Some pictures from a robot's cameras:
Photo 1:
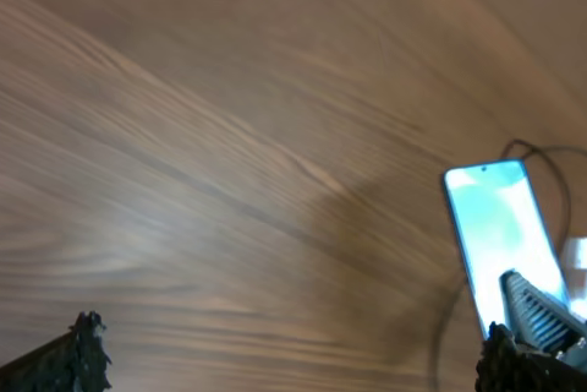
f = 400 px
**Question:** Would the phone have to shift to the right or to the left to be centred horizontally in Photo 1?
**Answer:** left

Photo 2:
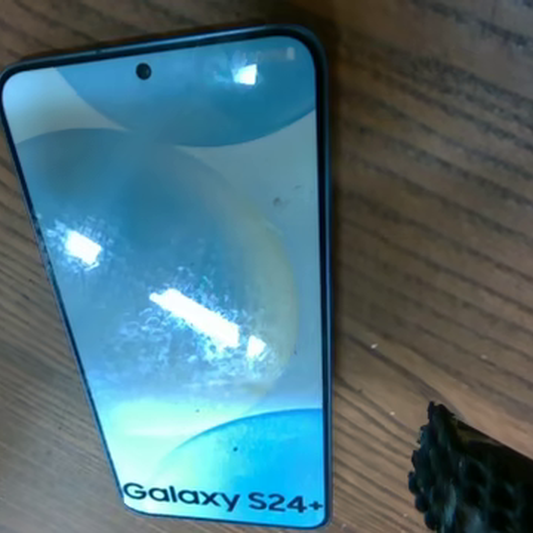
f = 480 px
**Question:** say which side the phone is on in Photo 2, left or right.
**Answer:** left

